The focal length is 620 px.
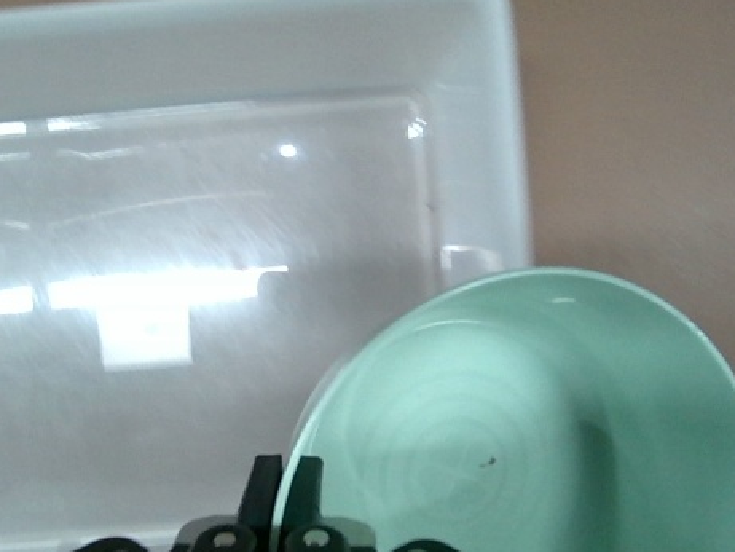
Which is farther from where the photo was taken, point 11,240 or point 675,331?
point 11,240

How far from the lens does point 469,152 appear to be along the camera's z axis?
0.899 feet

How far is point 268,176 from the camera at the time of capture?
310 millimetres

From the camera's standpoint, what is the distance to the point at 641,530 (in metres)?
0.177

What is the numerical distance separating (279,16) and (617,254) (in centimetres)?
20.5

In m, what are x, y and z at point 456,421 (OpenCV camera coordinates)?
(0.026, 0.044, 0.187)

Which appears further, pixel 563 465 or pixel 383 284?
pixel 383 284

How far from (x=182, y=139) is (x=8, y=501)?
0.203 m

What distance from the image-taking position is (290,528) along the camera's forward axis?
12.4 centimetres

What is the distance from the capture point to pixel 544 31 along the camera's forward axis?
1.060 ft

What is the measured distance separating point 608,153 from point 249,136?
18.3 centimetres

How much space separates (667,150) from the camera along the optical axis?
327mm

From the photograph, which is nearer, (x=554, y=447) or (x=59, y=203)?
(x=554, y=447)

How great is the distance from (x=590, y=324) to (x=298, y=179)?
0.180 m

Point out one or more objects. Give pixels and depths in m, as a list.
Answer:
- box (126, 55): 0.247 m
- bowl (541, 466): 0.190 m

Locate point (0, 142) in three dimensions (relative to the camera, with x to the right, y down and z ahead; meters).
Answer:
(-0.185, -0.067, 0.298)

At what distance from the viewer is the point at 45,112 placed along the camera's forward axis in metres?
0.295

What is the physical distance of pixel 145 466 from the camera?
0.993 ft
